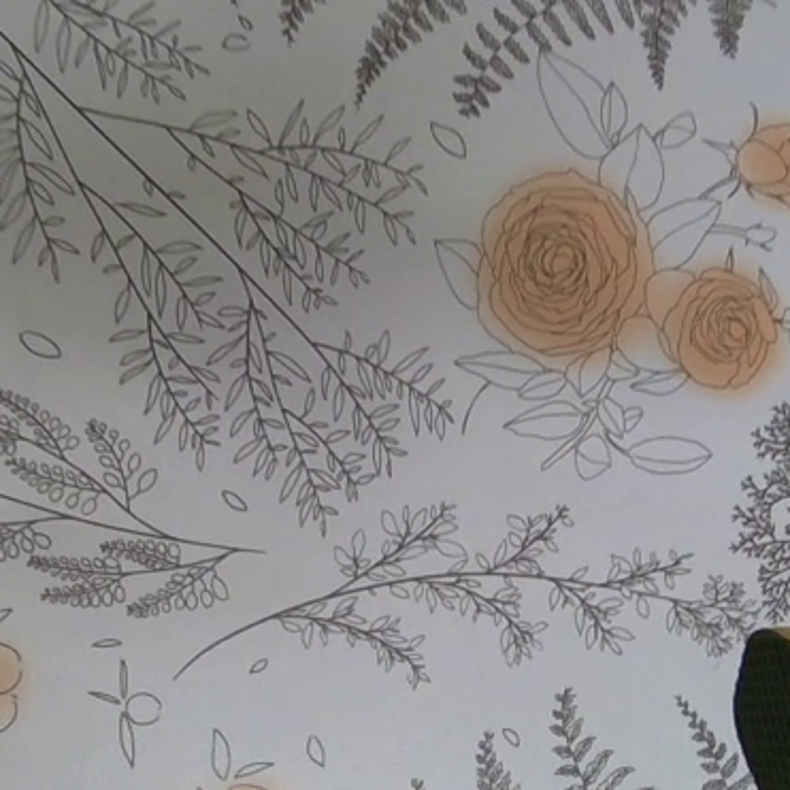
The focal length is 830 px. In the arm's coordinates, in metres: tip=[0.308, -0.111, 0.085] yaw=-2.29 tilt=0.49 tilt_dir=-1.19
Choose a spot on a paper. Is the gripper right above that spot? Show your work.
Paper: pixel (318, 314)
Spot straight below the gripper: (240, 537)
Gap right in the picture ≈ 0.016 m
Gap up in the picture ≈ 0.044 m
Picture right, in the arm's axes = (cos(yaw), sin(yaw)) = (cos(-2.29), sin(-2.29)) = (-0.659, -0.752)
Picture up, in the arm's axes = (-sin(yaw), cos(yaw)) = (0.752, -0.659)
Move = gap right × picture right + gap up × picture up = 0.016 × (-0.659, -0.752) + 0.044 × (0.752, -0.659) = (0.023, -0.041) m
Goal = tip + move = (0.308, -0.111) + (0.023, -0.041) = (0.331, -0.152) m
Distance to move = √(0.023² + (-0.041)²) = 0.047 m
Lined up (within 0.02 m)? 0.047 ≥ 0.02, so no
